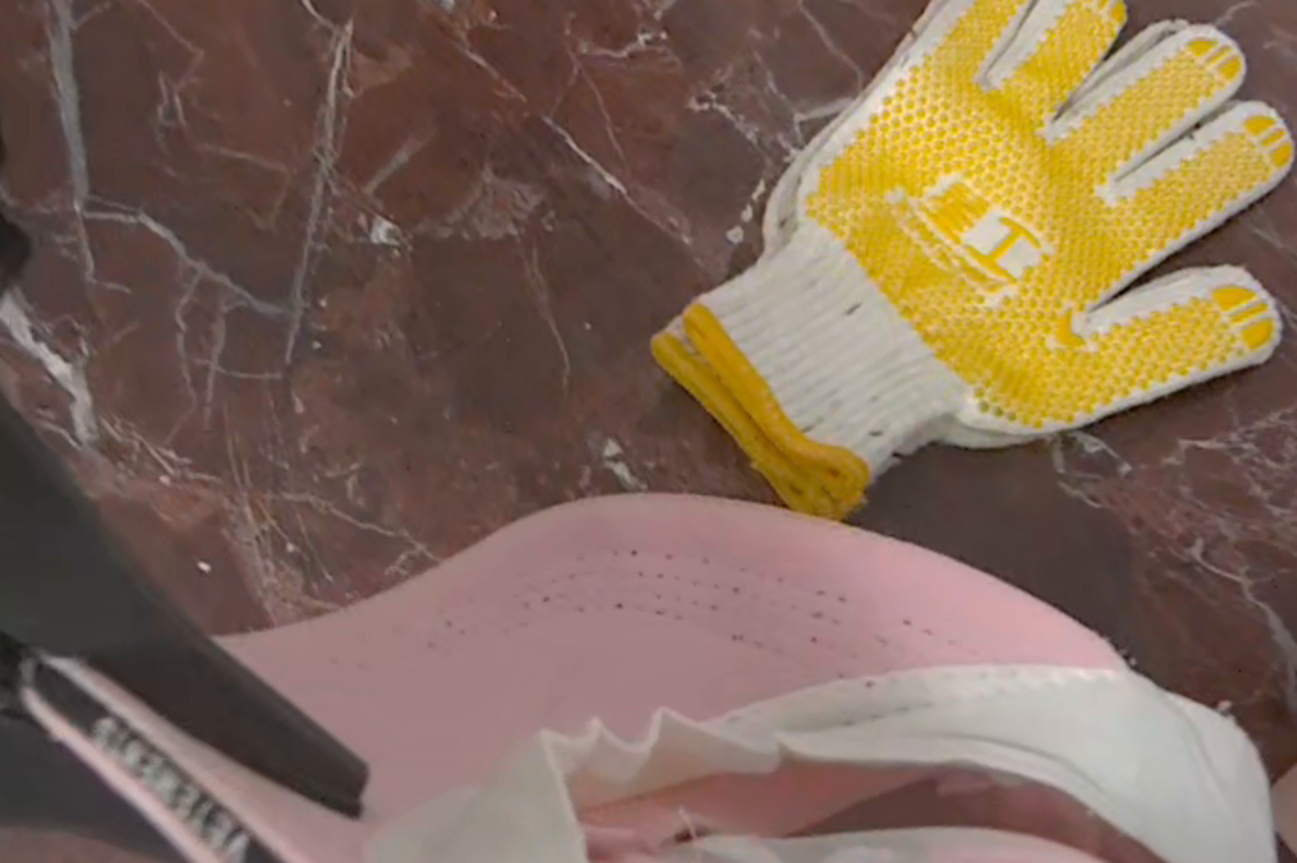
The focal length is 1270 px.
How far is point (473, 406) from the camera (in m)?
0.402
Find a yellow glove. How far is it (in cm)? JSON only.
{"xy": [1012, 175], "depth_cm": 42.2}
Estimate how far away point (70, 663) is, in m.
0.138
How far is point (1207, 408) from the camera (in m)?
0.404
